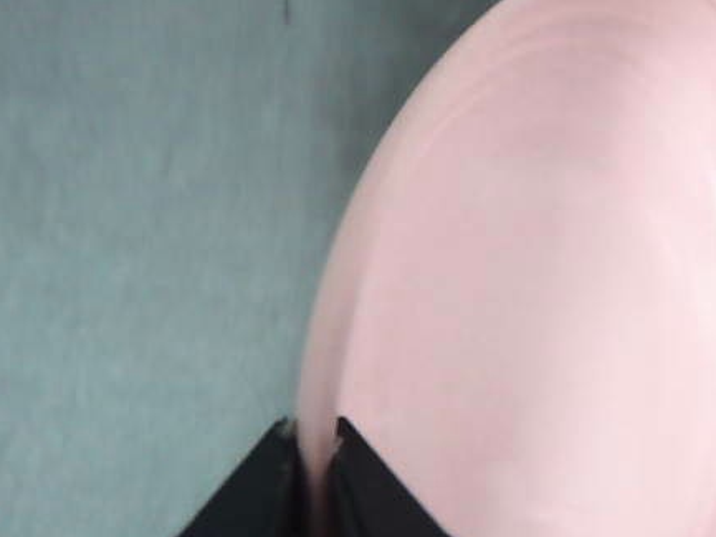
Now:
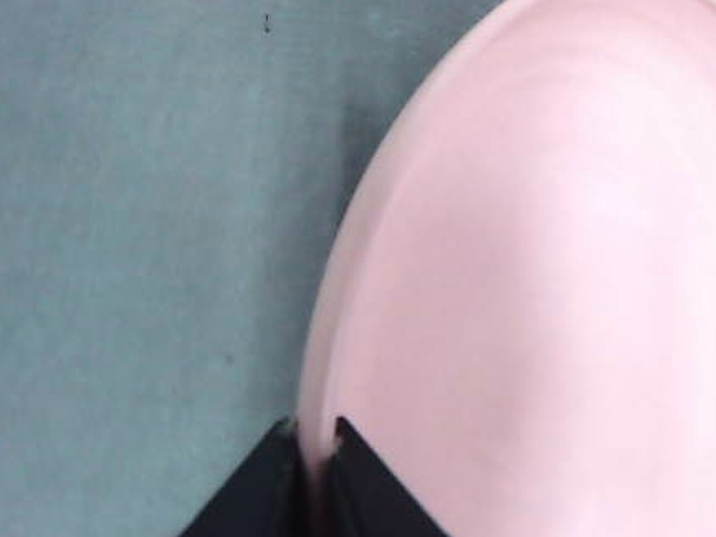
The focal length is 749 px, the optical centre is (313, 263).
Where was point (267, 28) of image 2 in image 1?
[285, 21]
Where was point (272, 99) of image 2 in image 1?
[292, 128]
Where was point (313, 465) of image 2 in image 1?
moved
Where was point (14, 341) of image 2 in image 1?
[9, 450]
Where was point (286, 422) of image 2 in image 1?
on the gripper
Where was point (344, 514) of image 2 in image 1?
on the gripper
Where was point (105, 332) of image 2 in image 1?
[107, 440]
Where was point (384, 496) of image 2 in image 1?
on the gripper
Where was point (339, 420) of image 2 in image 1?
on the gripper
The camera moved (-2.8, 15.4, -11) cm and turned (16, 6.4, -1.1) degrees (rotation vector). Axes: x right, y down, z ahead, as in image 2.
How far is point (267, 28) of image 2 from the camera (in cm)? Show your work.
Same point in image 1: (285, 21)
Lens distortion: small
Without the rotation = (285, 21) rotated by (-16, -6.4, 1.1) degrees = (206, 236)
Shift in y = 236 - 28 = 208 px
Pixels from centre = 236 - 263 = -27 px
Depth = (focal length * move down - pixels from centre * move ahead) / shift = (749 * 15.4 - (-27) * (-11)) / 208 = (11534.6 - 297) / 208 = 11237.6 / 208 = 54.0 cm
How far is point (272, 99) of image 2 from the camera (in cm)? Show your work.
Same point in image 1: (292, 128)
Lens distortion: small
Without the rotation = (292, 128) rotated by (-16, -6.4, 1.1) degrees = (208, 338)
Shift in y = 338 - 99 = 239 px
Pixels from centre = 338 - 263 = 75 px
Depth = (focal length * move down - pixels from centre * move ahead) / shift = (749 * 15.4 - 75 * (-11)) / 239 = (11534.6 - (-825)) / 239 = 12359.6 / 239 = 51.7 cm
